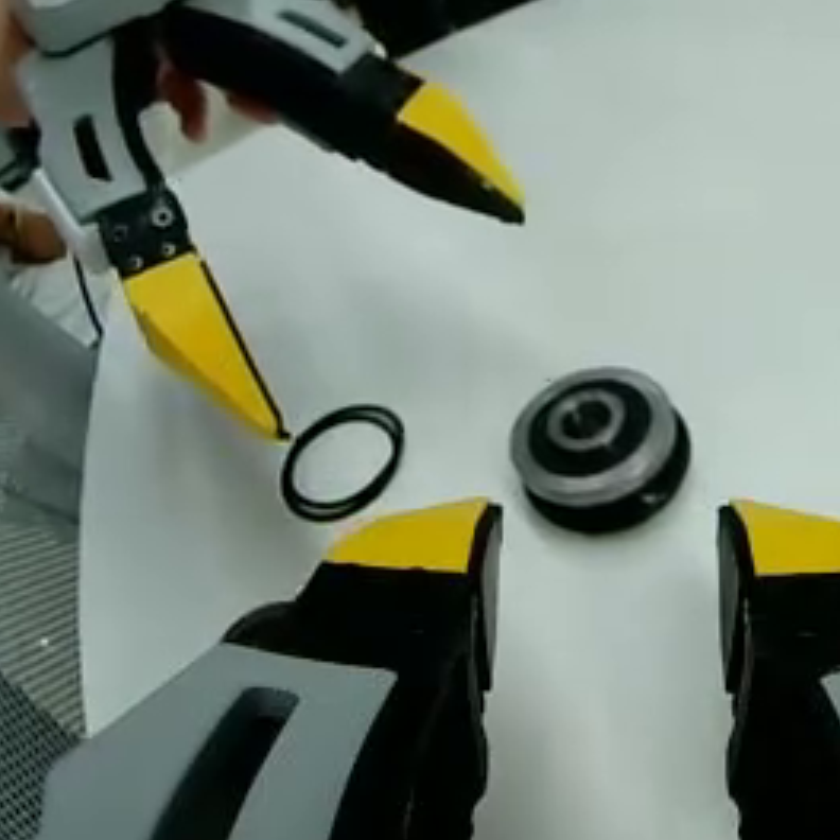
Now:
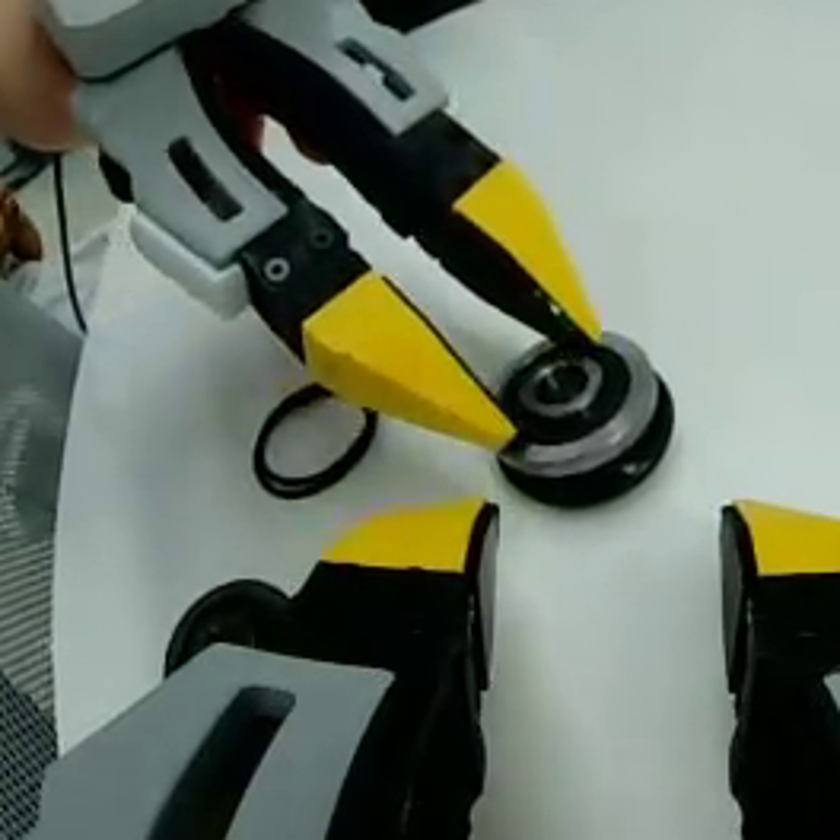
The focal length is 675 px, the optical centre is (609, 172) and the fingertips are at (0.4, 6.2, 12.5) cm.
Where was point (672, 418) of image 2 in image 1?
[689, 452]
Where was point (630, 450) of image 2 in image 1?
[650, 482]
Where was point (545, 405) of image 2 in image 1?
[570, 439]
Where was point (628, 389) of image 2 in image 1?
[649, 425]
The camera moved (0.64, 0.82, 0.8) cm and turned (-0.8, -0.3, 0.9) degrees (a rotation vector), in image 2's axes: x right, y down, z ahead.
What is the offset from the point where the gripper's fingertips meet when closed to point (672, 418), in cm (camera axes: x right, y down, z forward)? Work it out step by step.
Match in image 1: (689, 452)
Lens distortion: too large to triangulate
Estimated depth ≈ 14.5 cm
Right of the camera ≈ 1.4 cm
Down from the camera ≈ 5.6 cm
From the fingertips = (right, down, depth) − fingertips = (1.4, 5.6, 14.5) − (0.4, 6.2, 12.5) = (1.0, -0.6, 2.0) cm
Is that point where the fingertips would close? no
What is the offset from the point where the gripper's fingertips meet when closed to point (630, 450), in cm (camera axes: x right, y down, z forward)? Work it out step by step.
Match in image 1: (650, 482)
Lens distortion: significant, but it mostly cancels in the depth
Corrected for the turn = (650, 482) rotated by (0.8, 0.3, -0.9) degrees = (658, 470)
Shift in x = 658 − 630 = 28 px
Pixels from centre = 658 − 609 = 49 px
Depth = (focal length × move right − pixels from centre × move ahead) ÷ shift = (675 × 0.64 − 49 × 0.8) ÷ 28 = (432 − 39.2) ÷ 28 = 392.8 ÷ 28 = 14.0 cm
Right of the camera ≈ 0.5 cm
Down from the camera ≈ 6.1 cm
From the fingertips = (right, down, depth) − fingertips = (0.5, 6.1, 14.0) − (0.4, 6.2, 12.5) = (0.1, -0.1, 1.5) cm
Is that point where the fingertips would close? maybe
